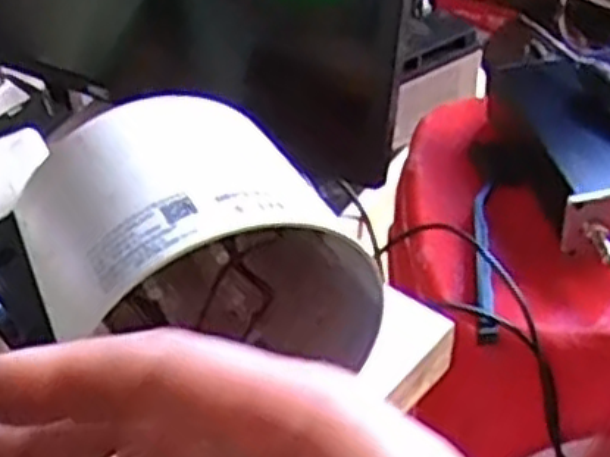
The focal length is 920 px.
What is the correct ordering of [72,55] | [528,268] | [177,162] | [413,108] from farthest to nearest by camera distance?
1. [72,55]
2. [413,108]
3. [528,268]
4. [177,162]

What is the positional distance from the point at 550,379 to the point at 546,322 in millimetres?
34

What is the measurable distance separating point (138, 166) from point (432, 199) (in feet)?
0.90

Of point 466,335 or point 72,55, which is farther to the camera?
point 72,55

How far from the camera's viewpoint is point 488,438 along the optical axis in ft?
1.79

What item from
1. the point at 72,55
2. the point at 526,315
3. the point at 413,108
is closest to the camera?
the point at 526,315

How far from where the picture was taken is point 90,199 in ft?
1.23

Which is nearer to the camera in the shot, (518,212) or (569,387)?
(569,387)

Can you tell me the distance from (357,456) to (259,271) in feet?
0.82

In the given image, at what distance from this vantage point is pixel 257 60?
32.02 inches

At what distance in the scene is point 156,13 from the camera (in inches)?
52.32

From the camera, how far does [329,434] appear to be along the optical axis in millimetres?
201

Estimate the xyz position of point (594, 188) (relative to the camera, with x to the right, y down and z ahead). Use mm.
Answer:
(168, -23, 531)

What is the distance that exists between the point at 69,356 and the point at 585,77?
48.4 centimetres

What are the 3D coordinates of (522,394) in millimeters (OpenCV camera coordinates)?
(124, 95, 523)

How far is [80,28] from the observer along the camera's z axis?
129.8cm

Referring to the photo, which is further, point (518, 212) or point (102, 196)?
point (518, 212)

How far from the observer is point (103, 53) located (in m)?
1.32

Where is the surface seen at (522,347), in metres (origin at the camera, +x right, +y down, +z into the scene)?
(0.121, 0.066, 0.508)

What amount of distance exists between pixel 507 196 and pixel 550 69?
0.11 metres

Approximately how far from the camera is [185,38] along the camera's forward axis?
1.35m

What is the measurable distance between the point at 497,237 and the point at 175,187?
297 mm

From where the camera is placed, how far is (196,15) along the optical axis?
1360 millimetres
